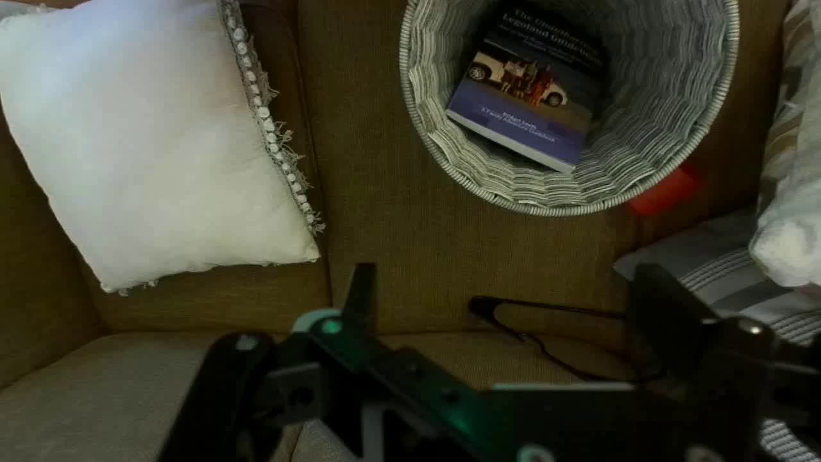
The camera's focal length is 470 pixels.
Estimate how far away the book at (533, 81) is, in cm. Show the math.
True span: about 17.1 cm
Edge pixels: (475, 55), (594, 109)
Span in pixels = sqrt((594 - 475)^2 + (109 - 55)^2) = 131 px
Distance from the camera = focal length * true span / span in pixels = 470 * 17.1 / 131 = 61.4 cm
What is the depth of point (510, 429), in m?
0.075
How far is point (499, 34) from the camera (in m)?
0.623
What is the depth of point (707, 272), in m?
0.616
